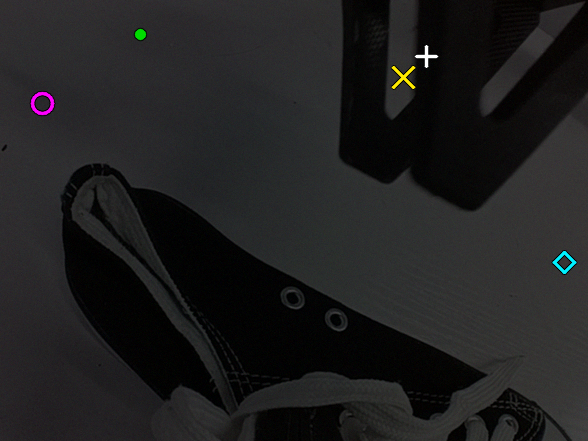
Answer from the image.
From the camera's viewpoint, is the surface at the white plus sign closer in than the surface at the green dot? yes
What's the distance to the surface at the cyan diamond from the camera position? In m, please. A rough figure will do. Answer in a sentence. The surface at the cyan diamond sits 0.21 meters from the camera.
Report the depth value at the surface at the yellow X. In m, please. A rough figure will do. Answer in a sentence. The scene depth at the surface at the yellow X is 0.26 meters.
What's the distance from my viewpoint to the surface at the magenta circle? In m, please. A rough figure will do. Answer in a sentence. The camera sees the surface at the magenta circle at a depth of 0.19 meters.
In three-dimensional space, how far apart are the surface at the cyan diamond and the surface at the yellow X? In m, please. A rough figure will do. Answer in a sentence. The actual distance between the surface at the cyan diamond and the surface at the yellow X is close to 0.18 meters.
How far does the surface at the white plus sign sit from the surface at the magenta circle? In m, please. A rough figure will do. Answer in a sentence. Measured in 3D, the distance from the surface at the magenta circle to the surface at the white plus sign is 0.23 meters.
